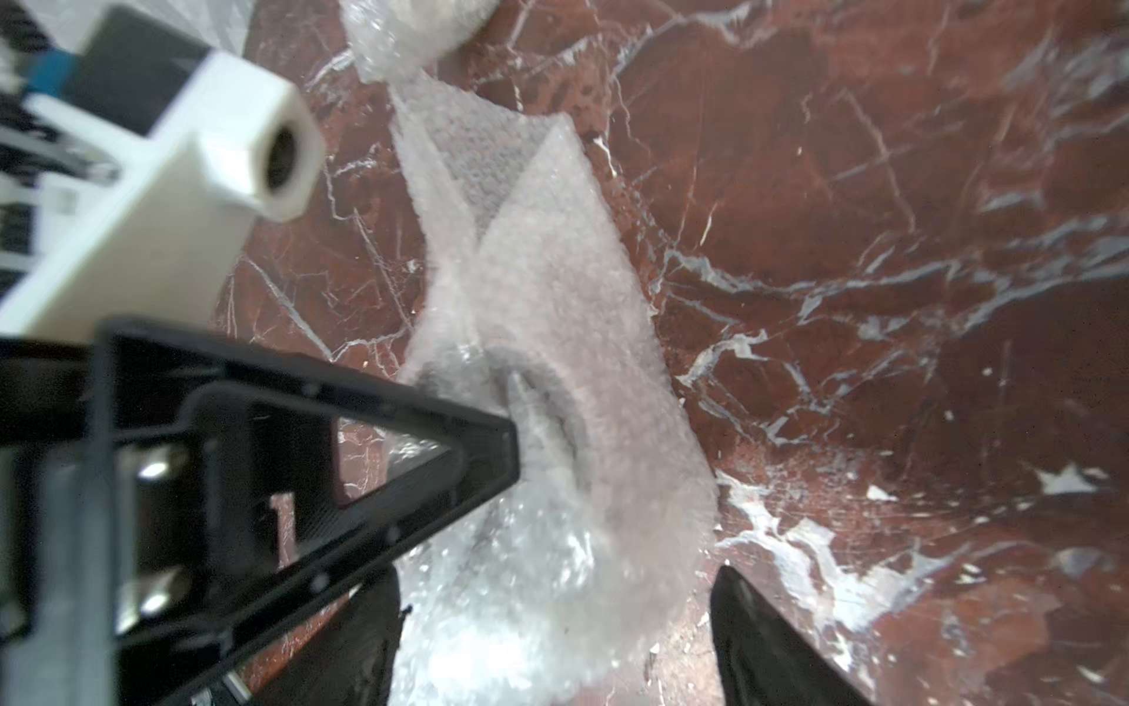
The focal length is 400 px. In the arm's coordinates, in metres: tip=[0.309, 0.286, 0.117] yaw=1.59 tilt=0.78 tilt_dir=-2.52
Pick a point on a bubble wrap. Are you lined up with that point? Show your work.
Bubble wrap: pixel (401, 33)
Where the gripper would land, going straight down: (665, 504)
Error right in the picture ≈ -0.133 m
Error up in the picture ≈ 0.251 m
Picture right, in the arm's axes = (cos(yaw), sin(yaw)) = (cos(1.59), sin(1.59)) = (-0.019, 1.000)
Picture up, in the arm's axes = (-sin(yaw), cos(yaw)) = (-1.000, -0.019)
Move = error right × picture right + error up × picture up = -0.133 × (-0.019, 1.000) + 0.251 × (-1.000, -0.019) = (-0.248, -0.138) m
New position = tip + move = (0.309, 0.286) + (-0.248, -0.138) = (0.061, 0.148) m
Distance to move = √((-0.248)² + (-0.138)²) = 0.284 m
Lined up (within 0.02 m)? 0.284 ≥ 0.02, so no
